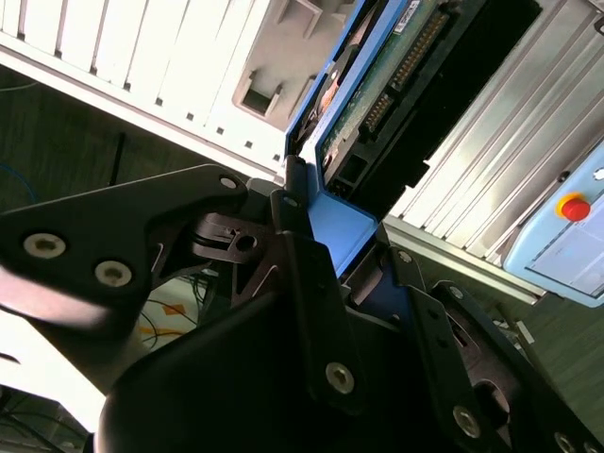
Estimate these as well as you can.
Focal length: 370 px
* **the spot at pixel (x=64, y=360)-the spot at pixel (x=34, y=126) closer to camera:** The spot at pixel (x=64, y=360)
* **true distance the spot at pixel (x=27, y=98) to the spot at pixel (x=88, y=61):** 111.0 cm
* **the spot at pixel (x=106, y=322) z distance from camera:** 6.6 cm
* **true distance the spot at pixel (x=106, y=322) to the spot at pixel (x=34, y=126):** 159.7 cm
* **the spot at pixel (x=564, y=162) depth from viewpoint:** 49.9 cm
